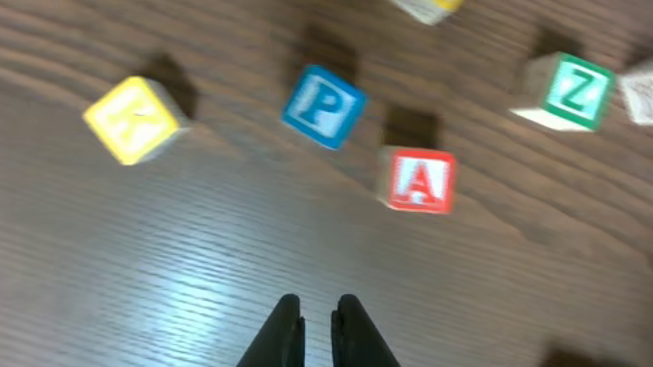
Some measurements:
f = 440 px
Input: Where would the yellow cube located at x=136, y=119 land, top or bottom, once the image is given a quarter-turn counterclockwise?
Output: bottom
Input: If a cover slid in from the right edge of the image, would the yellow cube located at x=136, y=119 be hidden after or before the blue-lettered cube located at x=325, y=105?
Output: after
